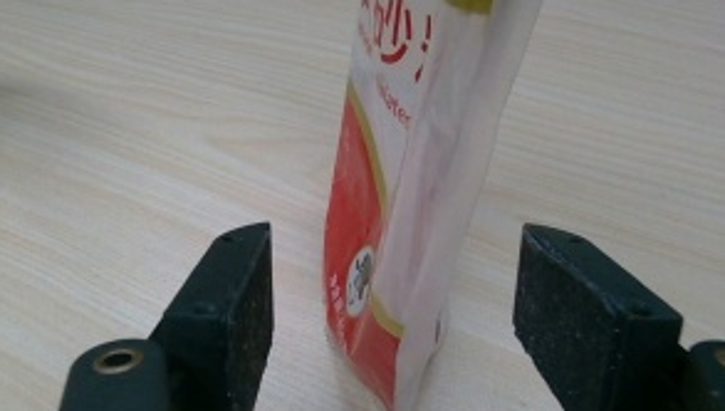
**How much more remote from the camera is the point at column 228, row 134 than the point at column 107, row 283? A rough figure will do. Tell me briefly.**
7 cm farther.

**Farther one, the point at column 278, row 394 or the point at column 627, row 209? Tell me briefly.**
the point at column 627, row 209

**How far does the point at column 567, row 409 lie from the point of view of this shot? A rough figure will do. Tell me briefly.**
Estimated at 8 cm.

